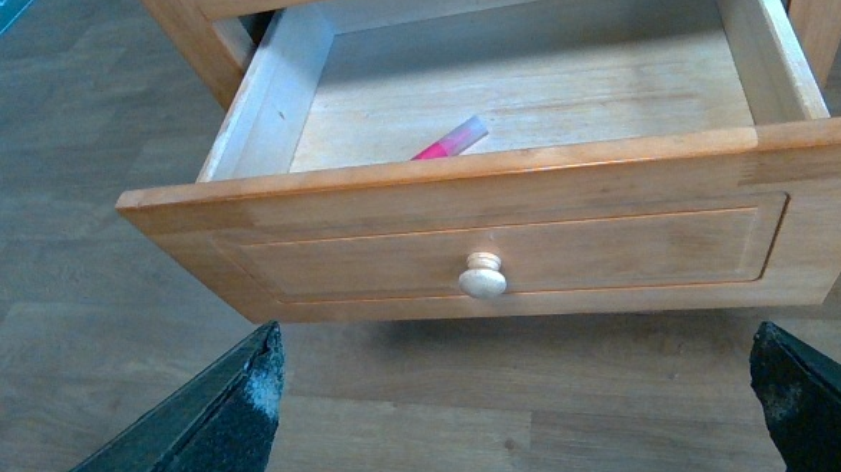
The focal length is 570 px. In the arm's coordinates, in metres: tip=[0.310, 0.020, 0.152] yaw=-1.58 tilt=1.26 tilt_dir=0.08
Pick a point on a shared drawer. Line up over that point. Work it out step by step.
Shared drawer: at (646, 246)
Going straight down, the gripper lands: below the image
Gap right in the image ≈ 0.046 m
Gap up in the image ≈ 0.125 m
Image right, in the arm's axes = (cos(yaw), sin(yaw)) = (cos(-1.58), sin(-1.58)) = (-0.009, -1.000)
Image up, in the arm's axes = (-sin(yaw), cos(yaw)) = (1.000, -0.009)
Move = gap right × image right + gap up × image up = 0.046 × (-0.009, -1.000) + 0.125 × (1.000, -0.009) = (0.125, -0.047) m
New position = tip + move = (0.310, 0.020) + (0.125, -0.047) = (0.435, -0.027) m
Length of the move = √(0.125² + (-0.047)²) = 0.134 m
Lined up to begin with (within 0.02 m)? 0.134 ≥ 0.02, so no
